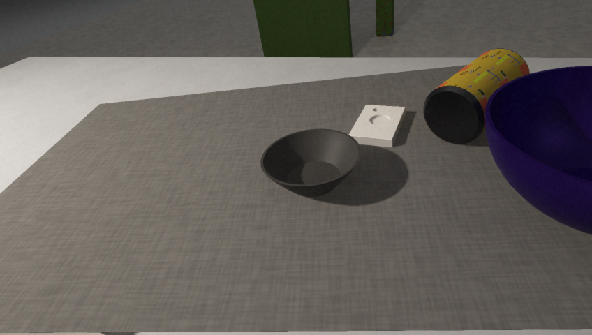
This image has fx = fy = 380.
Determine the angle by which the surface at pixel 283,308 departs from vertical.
90°
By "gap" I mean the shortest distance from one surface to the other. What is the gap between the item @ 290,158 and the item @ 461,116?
89 millimetres
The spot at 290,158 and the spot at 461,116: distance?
180 millimetres
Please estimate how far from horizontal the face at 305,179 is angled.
0°
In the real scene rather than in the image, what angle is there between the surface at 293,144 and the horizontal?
56°
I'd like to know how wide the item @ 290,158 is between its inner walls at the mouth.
95 millimetres
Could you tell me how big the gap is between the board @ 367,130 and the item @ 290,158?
35 millimetres
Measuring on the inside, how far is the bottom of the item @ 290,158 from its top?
28 millimetres
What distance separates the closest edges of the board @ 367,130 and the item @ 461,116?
31 millimetres
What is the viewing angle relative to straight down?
55°
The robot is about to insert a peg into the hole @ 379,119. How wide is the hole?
25 millimetres
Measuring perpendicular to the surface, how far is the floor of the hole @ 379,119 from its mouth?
3 millimetres
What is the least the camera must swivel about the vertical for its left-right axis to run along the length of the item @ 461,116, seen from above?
44°
